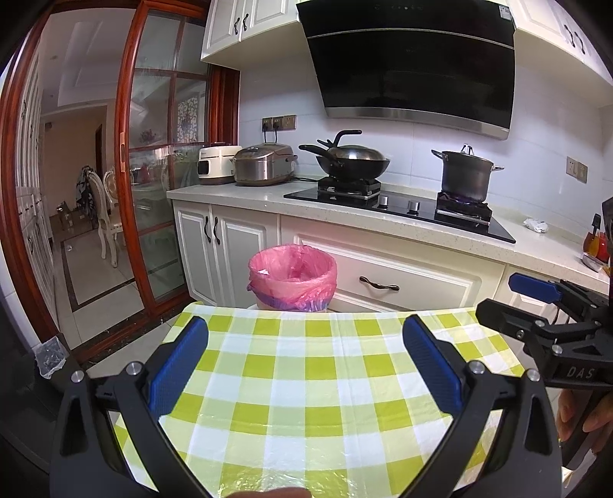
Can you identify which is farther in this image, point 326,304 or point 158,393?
point 326,304

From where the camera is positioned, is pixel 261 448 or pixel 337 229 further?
pixel 337 229

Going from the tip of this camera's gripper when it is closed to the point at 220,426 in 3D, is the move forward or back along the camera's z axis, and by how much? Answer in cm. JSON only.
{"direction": "forward", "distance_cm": 14.1}

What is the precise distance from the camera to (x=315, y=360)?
0.417 metres

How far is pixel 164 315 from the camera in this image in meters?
1.356

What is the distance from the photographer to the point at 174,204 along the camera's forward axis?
1154mm

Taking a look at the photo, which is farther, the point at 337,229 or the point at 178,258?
the point at 178,258

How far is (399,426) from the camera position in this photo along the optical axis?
0.273 m

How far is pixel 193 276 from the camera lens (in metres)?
1.297

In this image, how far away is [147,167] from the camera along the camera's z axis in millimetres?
1111

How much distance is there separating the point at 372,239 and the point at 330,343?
337 mm

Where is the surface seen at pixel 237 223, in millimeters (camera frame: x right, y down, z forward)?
(-278, -118, 935)

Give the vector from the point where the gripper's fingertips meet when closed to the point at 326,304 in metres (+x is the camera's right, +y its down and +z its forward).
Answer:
(0.057, 0.105, 0.489)

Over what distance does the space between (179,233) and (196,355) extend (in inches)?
51.74

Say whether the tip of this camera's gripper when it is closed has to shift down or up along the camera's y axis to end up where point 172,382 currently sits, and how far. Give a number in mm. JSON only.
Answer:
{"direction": "down", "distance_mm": 18}

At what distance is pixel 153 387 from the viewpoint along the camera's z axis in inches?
2.44

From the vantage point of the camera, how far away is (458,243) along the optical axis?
0.515 metres

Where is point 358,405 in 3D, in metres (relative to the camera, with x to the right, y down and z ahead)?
(0.086, 0.249, 0.321)

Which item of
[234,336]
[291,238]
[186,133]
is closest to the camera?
[234,336]

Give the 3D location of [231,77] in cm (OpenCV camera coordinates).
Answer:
(-53.4, -125.1, 129.0)

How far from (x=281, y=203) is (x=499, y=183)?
1.021 meters

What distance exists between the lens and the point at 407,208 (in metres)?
0.724

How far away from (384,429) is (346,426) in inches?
2.37

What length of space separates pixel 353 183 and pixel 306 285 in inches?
18.97

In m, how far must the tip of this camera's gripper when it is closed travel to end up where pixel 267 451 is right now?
0.276

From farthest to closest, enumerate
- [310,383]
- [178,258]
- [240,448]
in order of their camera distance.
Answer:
[178,258] → [310,383] → [240,448]

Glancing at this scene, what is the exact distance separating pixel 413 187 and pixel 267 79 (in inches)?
44.68
